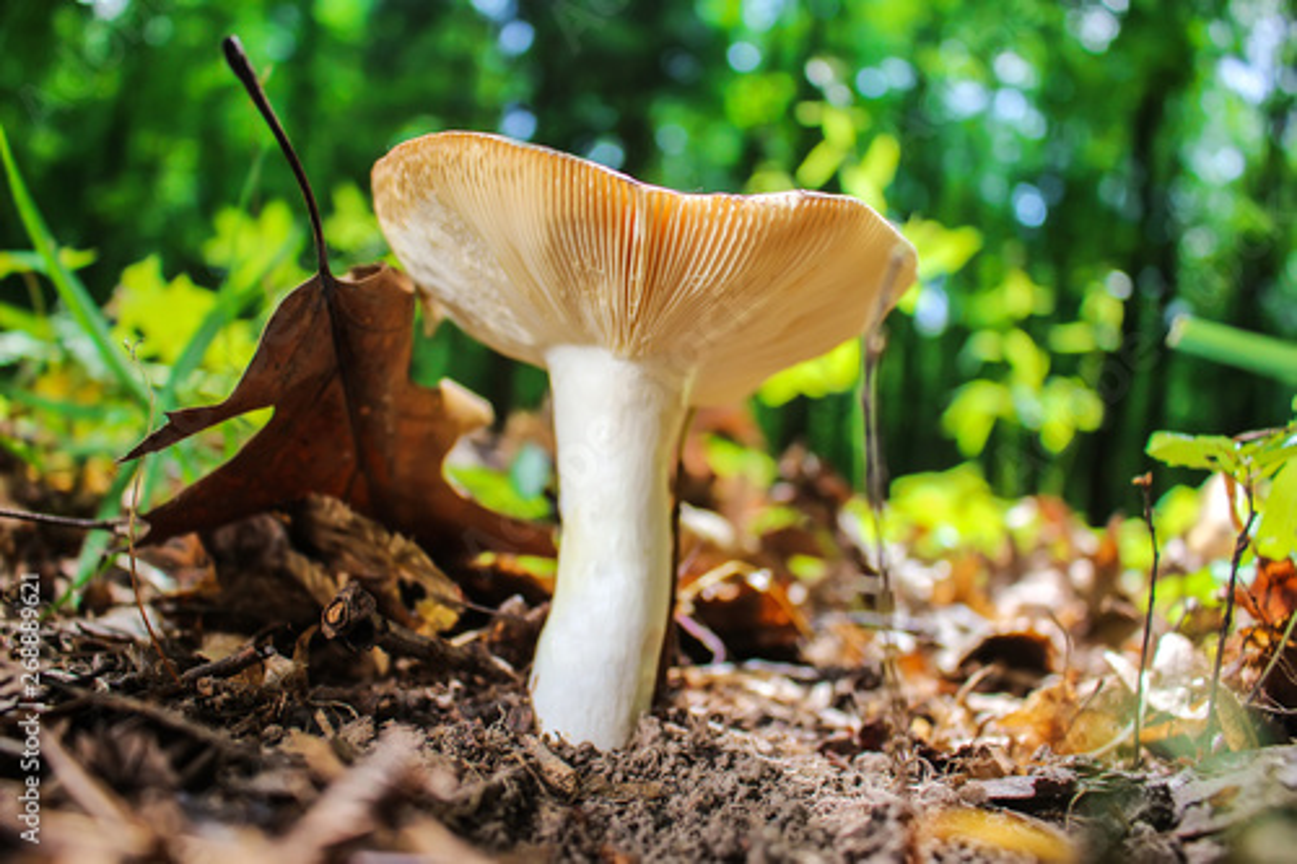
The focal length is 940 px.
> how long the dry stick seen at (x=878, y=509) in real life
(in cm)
7.2 cm.
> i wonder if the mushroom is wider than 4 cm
Yes.
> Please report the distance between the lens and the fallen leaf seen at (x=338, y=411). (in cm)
17.8 cm.
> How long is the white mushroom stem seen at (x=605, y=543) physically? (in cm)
6.9 cm.
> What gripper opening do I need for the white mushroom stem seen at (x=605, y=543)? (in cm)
1.9 cm.
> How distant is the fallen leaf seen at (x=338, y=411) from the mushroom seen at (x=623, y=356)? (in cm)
5.5 cm.
